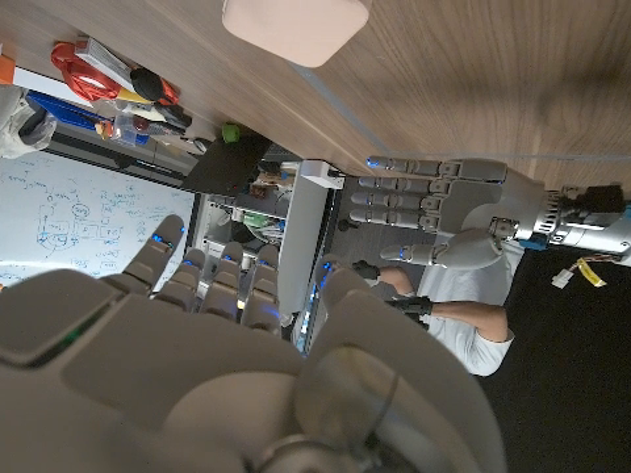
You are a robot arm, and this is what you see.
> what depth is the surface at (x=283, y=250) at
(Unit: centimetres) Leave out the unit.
143.3
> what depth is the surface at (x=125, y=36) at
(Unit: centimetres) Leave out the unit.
34.4
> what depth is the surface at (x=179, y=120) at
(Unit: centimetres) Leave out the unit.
65.5
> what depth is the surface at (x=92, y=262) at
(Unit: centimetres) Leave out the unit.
131.0
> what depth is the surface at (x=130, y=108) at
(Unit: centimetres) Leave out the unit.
65.3
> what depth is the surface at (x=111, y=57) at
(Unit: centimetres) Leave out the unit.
45.4
